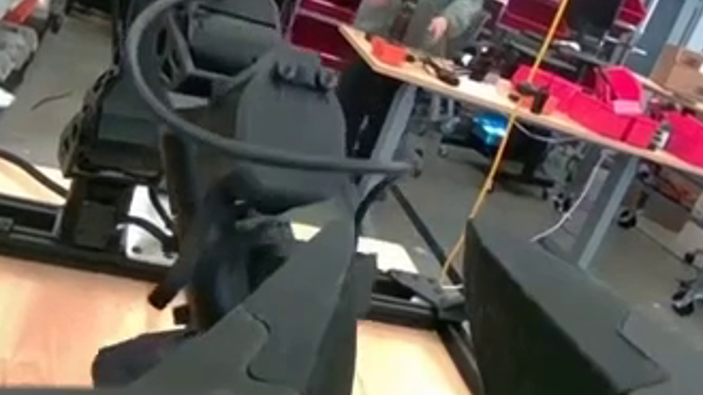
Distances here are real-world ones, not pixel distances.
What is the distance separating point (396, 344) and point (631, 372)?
0.624 metres

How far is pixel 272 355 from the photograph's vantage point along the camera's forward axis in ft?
0.215

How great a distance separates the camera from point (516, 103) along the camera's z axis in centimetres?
258.2

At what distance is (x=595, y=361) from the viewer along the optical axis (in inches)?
2.56

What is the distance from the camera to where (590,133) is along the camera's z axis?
2.646 meters

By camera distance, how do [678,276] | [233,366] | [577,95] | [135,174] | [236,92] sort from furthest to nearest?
[678,276] → [577,95] → [135,174] → [236,92] → [233,366]

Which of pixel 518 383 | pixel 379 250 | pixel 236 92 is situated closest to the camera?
pixel 518 383

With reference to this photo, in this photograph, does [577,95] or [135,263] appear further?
[577,95]

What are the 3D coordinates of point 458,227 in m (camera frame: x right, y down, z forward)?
(0.500, 0.131, 3.305)

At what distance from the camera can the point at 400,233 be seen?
10.011 feet

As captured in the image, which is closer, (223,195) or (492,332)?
(492,332)

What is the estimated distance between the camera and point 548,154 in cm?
425.4

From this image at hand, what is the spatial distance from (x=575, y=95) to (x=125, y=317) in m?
2.493

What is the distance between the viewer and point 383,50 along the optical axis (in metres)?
2.636

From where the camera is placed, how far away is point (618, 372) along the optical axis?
6.3 cm

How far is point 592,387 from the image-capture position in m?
0.065

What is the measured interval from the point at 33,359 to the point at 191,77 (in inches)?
9.90

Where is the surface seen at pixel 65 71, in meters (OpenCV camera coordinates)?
(-1.429, -0.631, 3.378)

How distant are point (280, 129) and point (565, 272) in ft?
0.825

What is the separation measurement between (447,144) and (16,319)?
152.79 inches

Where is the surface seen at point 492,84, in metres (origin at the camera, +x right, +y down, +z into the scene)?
(0.556, -0.453, 2.721)

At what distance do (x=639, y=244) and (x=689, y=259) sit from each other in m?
0.340

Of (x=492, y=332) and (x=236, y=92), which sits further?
(x=236, y=92)
